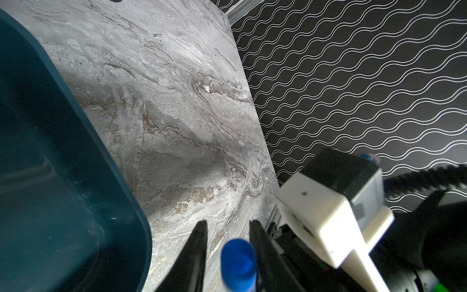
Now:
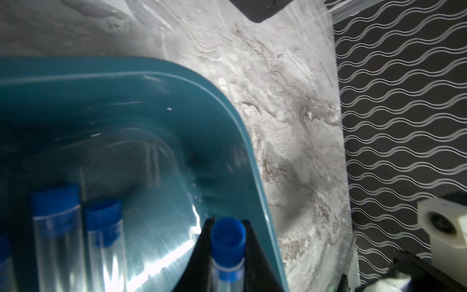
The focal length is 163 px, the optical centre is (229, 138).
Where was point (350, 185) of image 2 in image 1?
[272, 152]
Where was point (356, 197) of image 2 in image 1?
[278, 160]
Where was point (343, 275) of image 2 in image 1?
[272, 223]
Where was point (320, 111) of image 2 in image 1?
[222, 87]
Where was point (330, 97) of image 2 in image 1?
[234, 78]
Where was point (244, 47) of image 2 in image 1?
[104, 20]
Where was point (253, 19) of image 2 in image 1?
[113, 0]
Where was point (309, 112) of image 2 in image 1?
[205, 86]
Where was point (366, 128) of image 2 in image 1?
[272, 102]
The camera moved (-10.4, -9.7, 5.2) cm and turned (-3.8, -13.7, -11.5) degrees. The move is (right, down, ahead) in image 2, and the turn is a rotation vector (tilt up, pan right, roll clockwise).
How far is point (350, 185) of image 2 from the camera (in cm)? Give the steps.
Same point in image 1: (272, 152)
Lens distortion: small
Corrected for the turn = (272, 152) rotated by (3.8, 13.7, 11.5) degrees = (314, 155)
Parallax in x = 314 − 350 = -36 px
Pixels from centre = 314 − 229 = 85 px
Depth = (focal length × move right − pixels from centre × move ahead) / parallax = (163 × (-10.4) − 85 × 5.2) / (-36) = (-1695.2 − 442) / (-36) = -2137.2 / (-36) = 59.4 cm
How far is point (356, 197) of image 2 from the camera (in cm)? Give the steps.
Same point in image 1: (278, 160)
Lens distortion: small
Corrected for the turn = (278, 160) rotated by (3.8, 13.7, 11.5) degrees = (319, 165)
Parallax in x = 319 − 356 = -37 px
Pixels from centre = 319 − 229 = 90 px
Depth = (focal length × move right − pixels from centre × move ahead) / parallax = (163 × (-10.4) − 90 × 5.2) / (-37) = (-1695.2 − 468) / (-37) = -2163.2 / (-37) = 58.5 cm
